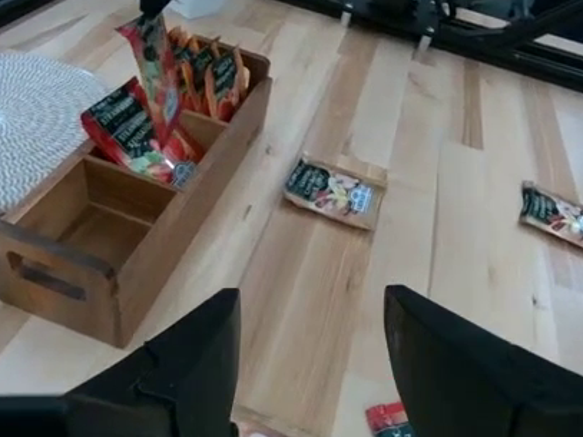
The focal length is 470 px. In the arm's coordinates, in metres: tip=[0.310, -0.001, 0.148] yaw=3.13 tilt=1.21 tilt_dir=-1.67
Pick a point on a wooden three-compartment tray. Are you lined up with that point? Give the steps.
Wooden three-compartment tray: at (80, 252)
Where the gripper would land if it went straight down: below the picture
Offset right in the picture ≈ -0.085 m
Offset up in the picture ≈ 0.088 m
Picture right, in the arm's axes = (cos(yaw), sin(yaw)) = (cos(3.13), sin(3.13)) = (-1.000, 0.012)
Picture up, in the arm's axes = (-sin(yaw), cos(yaw)) = (-0.012, -1.000)
Move = offset right × picture right + offset up × picture up = -0.085 × (-1.000, 0.012) + 0.088 × (-0.012, -1.000) = (0.084, -0.089) m
Goal = tip + move = (0.310, -0.001) + (0.084, -0.089) = (0.394, -0.090) m
Length of the move = √(0.084² + (-0.089)²) = 0.122 m
Lined up (within 0.02 m)? 0.122 ≥ 0.02, so no
